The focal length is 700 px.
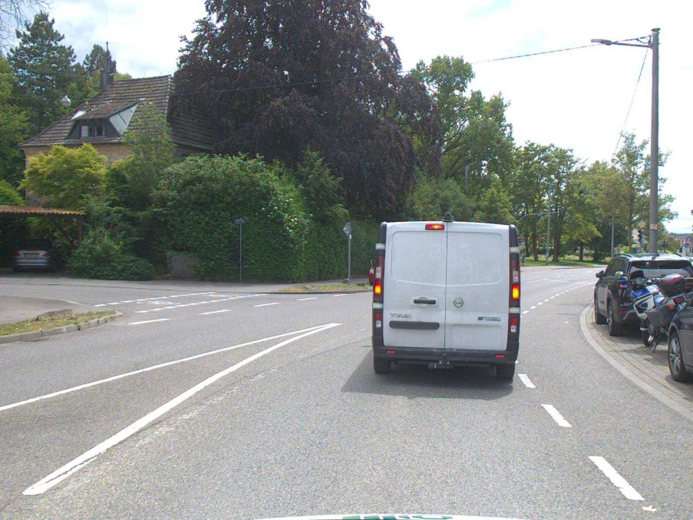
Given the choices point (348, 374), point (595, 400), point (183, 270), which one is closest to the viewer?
point (595, 400)

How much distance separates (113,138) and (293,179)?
1119 cm

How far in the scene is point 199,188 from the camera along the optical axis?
31.8 metres

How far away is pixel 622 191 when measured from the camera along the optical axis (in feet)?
82.4

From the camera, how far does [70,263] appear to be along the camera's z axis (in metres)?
30.4

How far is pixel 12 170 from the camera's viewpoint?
5926cm

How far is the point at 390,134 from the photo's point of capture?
3841cm

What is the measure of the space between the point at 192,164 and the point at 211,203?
207cm

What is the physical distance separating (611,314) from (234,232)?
2055 centimetres

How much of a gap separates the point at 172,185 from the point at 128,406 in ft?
87.2

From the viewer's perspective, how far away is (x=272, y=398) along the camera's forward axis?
24.5ft

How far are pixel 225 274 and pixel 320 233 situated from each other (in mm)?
6014

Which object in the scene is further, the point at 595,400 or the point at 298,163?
the point at 298,163

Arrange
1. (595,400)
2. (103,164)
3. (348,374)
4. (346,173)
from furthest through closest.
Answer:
(346,173)
(103,164)
(348,374)
(595,400)

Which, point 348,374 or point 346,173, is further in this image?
point 346,173

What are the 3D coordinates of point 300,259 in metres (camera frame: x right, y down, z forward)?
(-2.25, -0.03, 33.97)

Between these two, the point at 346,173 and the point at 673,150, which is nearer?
the point at 673,150

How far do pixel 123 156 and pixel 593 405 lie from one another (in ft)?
118

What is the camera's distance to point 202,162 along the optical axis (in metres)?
33.5

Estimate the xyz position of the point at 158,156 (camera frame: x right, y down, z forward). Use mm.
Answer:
(-9405, -4919, 35137)

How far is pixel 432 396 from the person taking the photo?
25.5 feet

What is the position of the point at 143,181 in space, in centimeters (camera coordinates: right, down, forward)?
(-948, -347, 3284)

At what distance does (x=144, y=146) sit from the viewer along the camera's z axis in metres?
34.6
